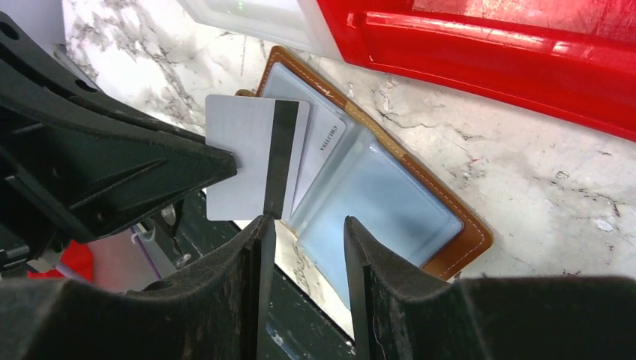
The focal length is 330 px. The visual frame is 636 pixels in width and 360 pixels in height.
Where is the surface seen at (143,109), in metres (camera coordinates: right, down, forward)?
(-0.193, -0.079, 0.353)

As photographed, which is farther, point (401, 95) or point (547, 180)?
point (401, 95)

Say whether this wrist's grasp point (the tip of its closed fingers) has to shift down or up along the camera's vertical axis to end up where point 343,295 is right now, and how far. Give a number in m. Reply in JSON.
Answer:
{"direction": "down", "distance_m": 0.054}

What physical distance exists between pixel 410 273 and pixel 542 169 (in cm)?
8.9

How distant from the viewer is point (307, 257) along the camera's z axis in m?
0.235

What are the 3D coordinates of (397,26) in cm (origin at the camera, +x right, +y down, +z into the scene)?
(2.6, -5.2, 10.9)

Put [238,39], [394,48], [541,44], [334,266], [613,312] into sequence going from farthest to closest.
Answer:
1. [238,39]
2. [334,266]
3. [394,48]
4. [541,44]
5. [613,312]

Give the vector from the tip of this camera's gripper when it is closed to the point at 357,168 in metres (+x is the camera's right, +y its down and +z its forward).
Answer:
(0.026, -0.026, 0.030)

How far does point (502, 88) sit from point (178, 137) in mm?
147

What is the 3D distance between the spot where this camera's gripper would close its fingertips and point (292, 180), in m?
0.057

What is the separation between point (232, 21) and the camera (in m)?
0.179

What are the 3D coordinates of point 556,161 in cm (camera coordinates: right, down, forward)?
(9.4, -0.8, 12.7)

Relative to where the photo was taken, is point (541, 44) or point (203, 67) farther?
point (203, 67)

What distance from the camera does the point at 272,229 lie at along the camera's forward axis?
14.1 cm

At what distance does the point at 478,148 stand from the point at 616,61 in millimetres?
67

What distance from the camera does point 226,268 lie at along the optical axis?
86 millimetres

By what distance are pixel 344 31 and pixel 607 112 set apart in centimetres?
8.6

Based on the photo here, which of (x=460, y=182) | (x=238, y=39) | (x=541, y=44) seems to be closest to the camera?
(x=541, y=44)

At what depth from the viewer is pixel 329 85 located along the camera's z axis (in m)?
0.183

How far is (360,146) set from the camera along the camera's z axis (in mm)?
176

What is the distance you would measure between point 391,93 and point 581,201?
0.093 meters

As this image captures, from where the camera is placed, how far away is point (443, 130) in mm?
152

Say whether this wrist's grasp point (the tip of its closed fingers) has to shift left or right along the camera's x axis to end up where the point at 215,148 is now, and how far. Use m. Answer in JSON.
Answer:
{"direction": "left", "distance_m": 0.052}

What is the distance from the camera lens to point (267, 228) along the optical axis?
0.127 m

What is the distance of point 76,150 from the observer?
14.9cm

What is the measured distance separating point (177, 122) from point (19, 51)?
173 mm

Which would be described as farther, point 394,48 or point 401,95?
point 401,95
